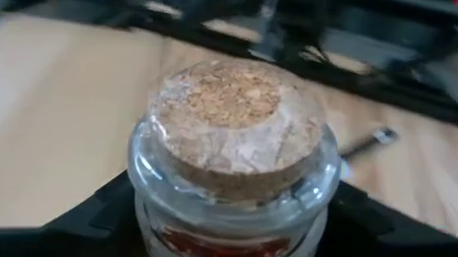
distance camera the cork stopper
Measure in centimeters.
about 6 cm
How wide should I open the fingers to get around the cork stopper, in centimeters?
about 3 cm
